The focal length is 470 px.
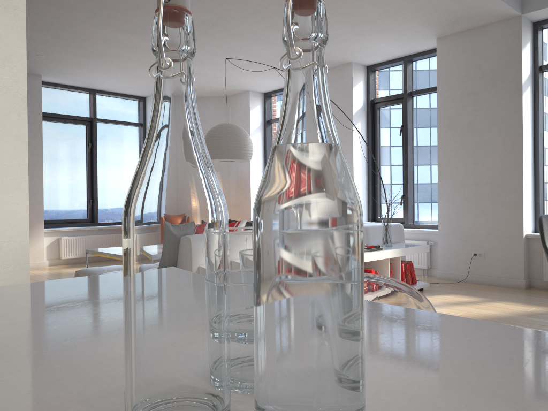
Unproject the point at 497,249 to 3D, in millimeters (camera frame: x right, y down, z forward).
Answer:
(2548, 496, 5400)

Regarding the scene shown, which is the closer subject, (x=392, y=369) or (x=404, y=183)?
(x=392, y=369)

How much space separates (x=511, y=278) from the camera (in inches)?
209

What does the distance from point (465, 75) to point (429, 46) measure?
0.81 m

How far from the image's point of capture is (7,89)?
173 centimetres

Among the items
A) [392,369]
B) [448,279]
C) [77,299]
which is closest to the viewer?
[392,369]

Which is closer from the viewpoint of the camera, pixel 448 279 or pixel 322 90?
pixel 322 90

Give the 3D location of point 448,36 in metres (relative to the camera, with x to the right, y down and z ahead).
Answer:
(2.13, -2.07, 5.80)

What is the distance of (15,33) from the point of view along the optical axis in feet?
5.73

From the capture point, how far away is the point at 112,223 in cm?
854

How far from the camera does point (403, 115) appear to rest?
6.65 m

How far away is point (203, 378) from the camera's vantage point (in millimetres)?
272

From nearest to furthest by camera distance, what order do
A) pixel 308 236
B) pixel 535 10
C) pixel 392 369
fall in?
1. pixel 308 236
2. pixel 392 369
3. pixel 535 10

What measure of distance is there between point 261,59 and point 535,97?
3504mm

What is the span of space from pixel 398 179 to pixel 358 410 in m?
6.85

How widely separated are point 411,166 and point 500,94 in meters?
1.61

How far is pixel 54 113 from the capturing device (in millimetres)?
7912

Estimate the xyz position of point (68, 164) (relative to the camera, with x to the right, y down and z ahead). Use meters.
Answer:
(-3.52, -0.70, 8.14)

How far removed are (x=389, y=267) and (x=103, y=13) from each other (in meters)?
3.98

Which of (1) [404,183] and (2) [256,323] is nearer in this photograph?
(2) [256,323]

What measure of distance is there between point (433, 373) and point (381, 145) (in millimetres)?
6922

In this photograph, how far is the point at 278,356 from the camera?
0.25 m

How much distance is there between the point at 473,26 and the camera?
5512 millimetres
